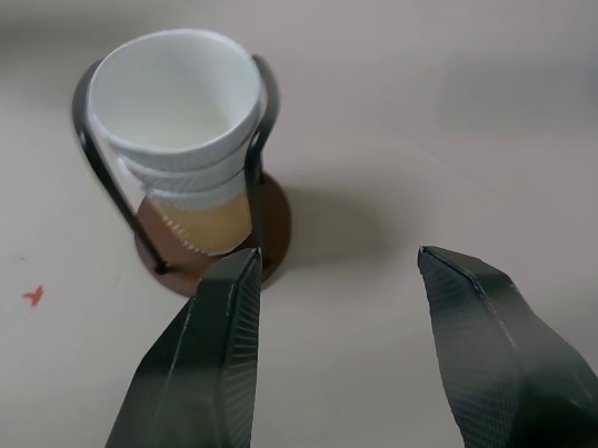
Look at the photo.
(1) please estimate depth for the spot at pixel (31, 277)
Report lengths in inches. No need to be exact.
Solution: It's about 11 inches away.
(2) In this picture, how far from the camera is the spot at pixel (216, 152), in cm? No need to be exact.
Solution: The camera is 18 centimeters from the spot at pixel (216, 152).
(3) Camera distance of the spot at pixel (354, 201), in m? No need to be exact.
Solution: Roughly 0.30 meters.
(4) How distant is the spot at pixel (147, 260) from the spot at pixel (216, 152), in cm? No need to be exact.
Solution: Best guess: 13 centimeters.
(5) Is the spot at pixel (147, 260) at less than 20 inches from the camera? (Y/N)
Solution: Y
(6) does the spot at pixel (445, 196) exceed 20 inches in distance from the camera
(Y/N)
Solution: N
